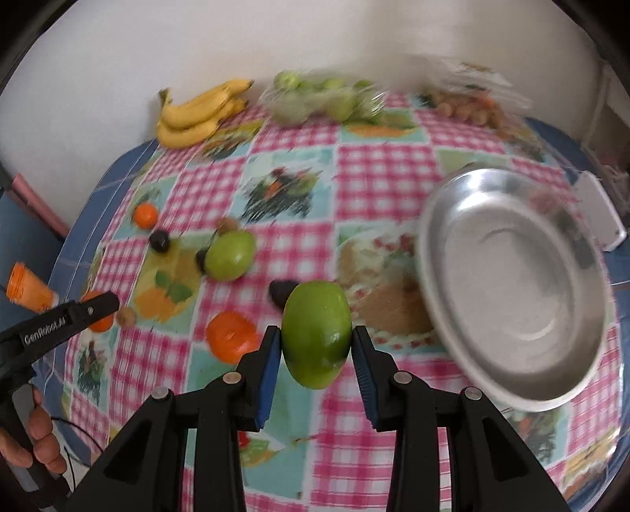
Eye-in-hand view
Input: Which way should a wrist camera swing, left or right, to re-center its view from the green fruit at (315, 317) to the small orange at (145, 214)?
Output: Left.
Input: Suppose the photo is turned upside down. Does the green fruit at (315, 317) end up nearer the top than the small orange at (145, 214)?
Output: Yes.
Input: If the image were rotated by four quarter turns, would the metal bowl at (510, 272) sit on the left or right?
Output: Right.
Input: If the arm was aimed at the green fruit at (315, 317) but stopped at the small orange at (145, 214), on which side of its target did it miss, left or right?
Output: Left.
